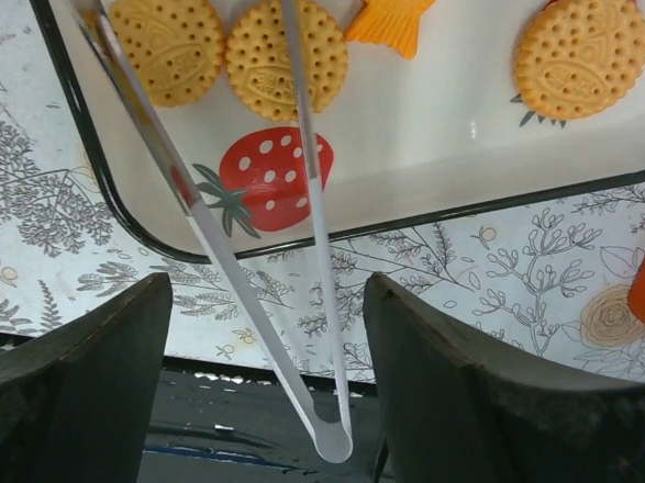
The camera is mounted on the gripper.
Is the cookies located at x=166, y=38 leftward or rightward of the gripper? Left for the cookies located at x=166, y=38.
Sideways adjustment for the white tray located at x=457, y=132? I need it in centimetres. That's 8.3 cm right.
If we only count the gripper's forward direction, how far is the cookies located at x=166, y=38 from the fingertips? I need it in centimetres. Close to 9.1 cm.
